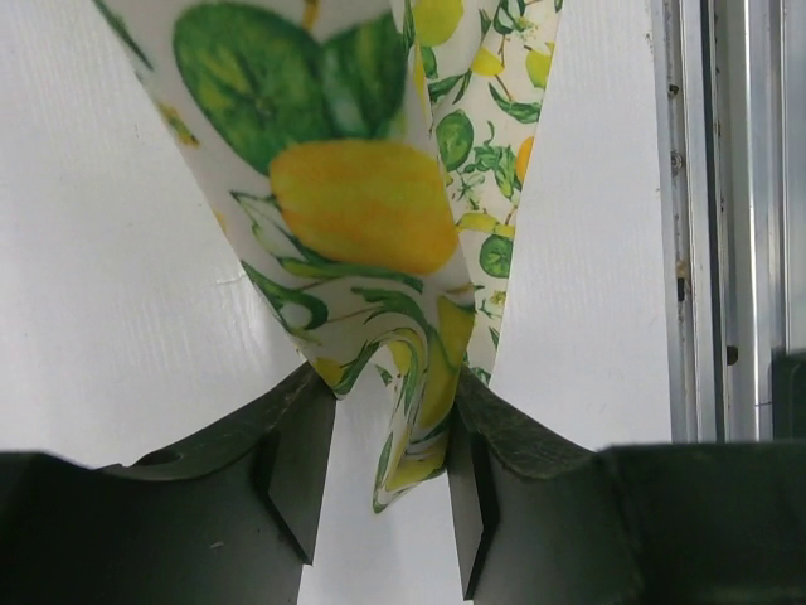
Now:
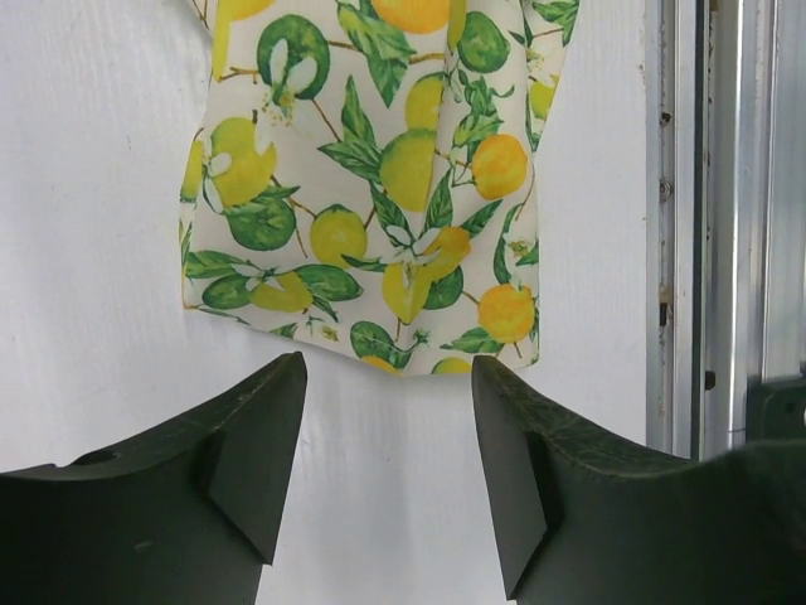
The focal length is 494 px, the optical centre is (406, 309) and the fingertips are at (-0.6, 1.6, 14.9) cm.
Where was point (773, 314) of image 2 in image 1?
[794, 285]
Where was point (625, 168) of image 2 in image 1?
[635, 138]
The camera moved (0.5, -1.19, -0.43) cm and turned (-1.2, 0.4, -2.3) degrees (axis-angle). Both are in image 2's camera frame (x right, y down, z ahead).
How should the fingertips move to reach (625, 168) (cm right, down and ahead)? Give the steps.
Match in image 1: (635, 138)
Lens distortion: small
With the camera's turn undone = (635, 138) rotated by (1.2, -0.4, 2.3) degrees = (639, 136)
Shift in y = 136 - 168 = -32 px
Pixels from centre = 136 - 309 = -173 px
Depth = (focal length * move down - pixels from centre * move ahead) / shift = (494 * (-1.19) - (-173) * (-0.43)) / (-32) = (-587.86 - 74.39) / (-32) = -662.25 / (-32) = 20.7 cm
Right of the camera = (x - centre x) * depth / focal length = (625 - 406) * 20.7 / 494 = 9.2 cm
Down from the camera = (y - centre y) * depth / focal length = (168 - 309) * 20.7 / 494 = -5.9 cm
Offset = (right, down, depth) - fingertips = (9.2, -5.9, 20.7) - (-0.6, 1.6, 14.9) = (9.8, -7.5, 5.8) cm
Between the fingers? no
